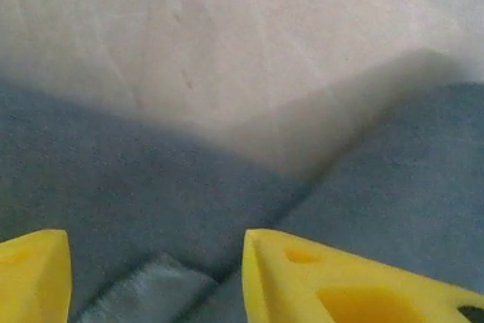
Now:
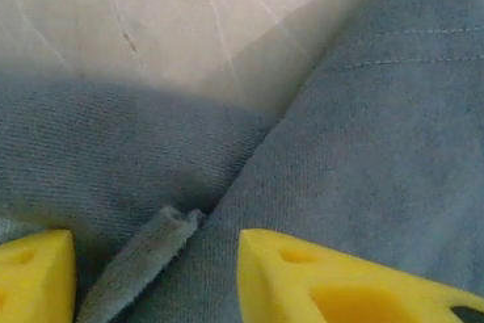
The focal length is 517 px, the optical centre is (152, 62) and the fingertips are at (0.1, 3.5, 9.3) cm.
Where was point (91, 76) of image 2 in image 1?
[147, 104]
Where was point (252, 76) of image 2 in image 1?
[292, 131]
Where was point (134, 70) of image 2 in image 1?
[186, 105]
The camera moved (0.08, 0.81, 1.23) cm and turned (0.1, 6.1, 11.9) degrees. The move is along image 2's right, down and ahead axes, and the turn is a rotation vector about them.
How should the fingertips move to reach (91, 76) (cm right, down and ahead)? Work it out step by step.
In image 1: (147, 104)
Lens distortion: small
Without the rotation = (147, 104) rotated by (-0.1, -6.1, -11.9) degrees = (101, 111)
Parallax in y = 111 − 76 = 35 px
Pixels from centre = 111 − 62 = 49 px
Depth = (focal length × move down − pixels from centre × move ahead) / parallax = (517 × 0.81 − 49 × 1.23) / 35 = (418.77 − 60.27) / 35 = 358.5 / 35 = 10.2 cm
Right of the camera = (x − centre x) × depth / focal length = (91 − 152) × 10.2 / 517 = -1.2 cm
Down from the camera = (y − centre y) × depth / focal length = (76 − 62) × 10.2 / 517 = 0.3 cm
Offset = (right, down, depth) − fingertips = (-1.2, 0.3, 10.2) − (0.1, 3.5, 9.3) = (-1.3, -3.2, 0.9) cm
Between the fingers? no
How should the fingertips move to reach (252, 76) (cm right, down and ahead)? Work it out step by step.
In image 1: (292, 131)
Lens distortion: small
Without the rotation = (292, 131) rotated by (-0.1, -6.1, -11.9) degrees = (246, 106)
Parallax in y = 106 − 76 = 30 px
Pixels from centre = 106 − 62 = 44 px
Depth = (focal length × move down − pixels from centre × move ahead) / parallax = (517 × 0.81 − 44 × 1.23) / 30 = (418.77 − 54.12) / 30 = 364.65 / 30 = 12.2 cm
Right of the camera = (x − centre x) × depth / focal length = (252 − 152) × 12.2 / 517 = 2.4 cm
Down from the camera = (y − centre y) × depth / focal length = (76 − 62) × 12.2 / 517 = 0.3 cm
Offset = (right, down, depth) − fingertips = (2.4, 0.3, 12.2) − (0.1, 3.5, 9.3) = (2.3, -3.2, 2.9) cm
Between the fingers? no
